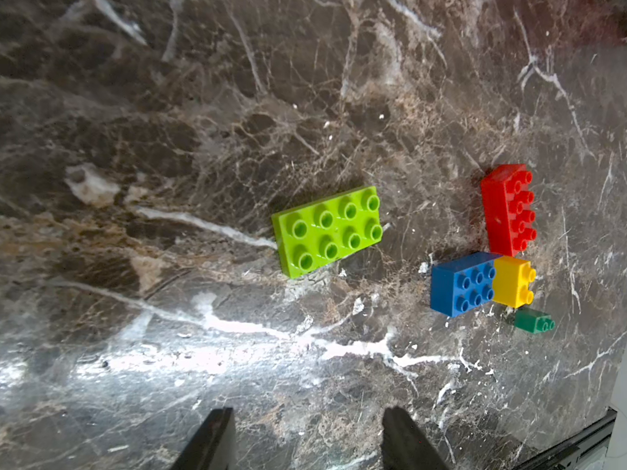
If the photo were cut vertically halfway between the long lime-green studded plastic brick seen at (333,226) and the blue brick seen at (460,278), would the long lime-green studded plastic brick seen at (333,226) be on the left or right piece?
Left
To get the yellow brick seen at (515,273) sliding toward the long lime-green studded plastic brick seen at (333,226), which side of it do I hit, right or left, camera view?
Right
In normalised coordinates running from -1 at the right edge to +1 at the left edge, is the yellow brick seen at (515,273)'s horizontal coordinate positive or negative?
Negative
